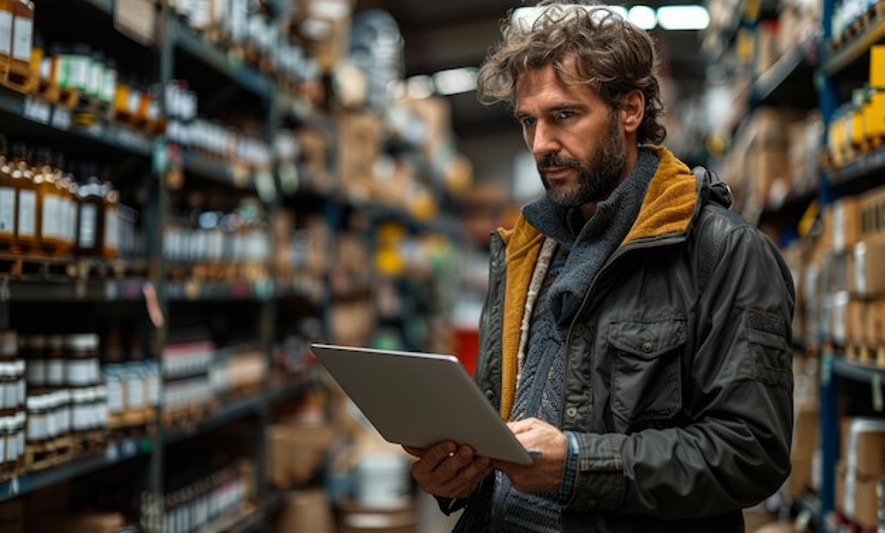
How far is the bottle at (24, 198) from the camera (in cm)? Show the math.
Edges: (22, 144), (28, 252)
Real size ≈ 28.3 cm
Size in pixels = √((28 − 22)² + (252 − 144)²) = 108 px
Focal length ≈ 930 px
Distance = focal length × real size / size in pixels = 930 × 28.3 / 108 = 243.7 cm
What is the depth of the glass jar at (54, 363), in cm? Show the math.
Edges: (54, 334), (54, 386)
Real size ≈ 15.0 cm
Size in pixels = 386 − 334 = 52 px
Distance = focal length × real size / size in pixels = 930 × 15.0 / 52 = 268.3 cm
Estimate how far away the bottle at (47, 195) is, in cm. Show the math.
Edges: (44, 148), (50, 254)
Real size ≈ 28.6 cm
Size in pixels = √((50 − 44)² + (254 − 148)²) = 106 px
Distance = focal length × real size / size in pixels = 930 × 28.6 / 106 = 250.9 cm
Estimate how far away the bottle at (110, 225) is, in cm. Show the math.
Edges: (110, 182), (109, 259)
Real size ≈ 24.1 cm
Size in pixels = √((110 − 109)² + (259 − 182)²) = 77 px
Distance = focal length × real size / size in pixels = 930 × 24.1 / 77 = 291.1 cm
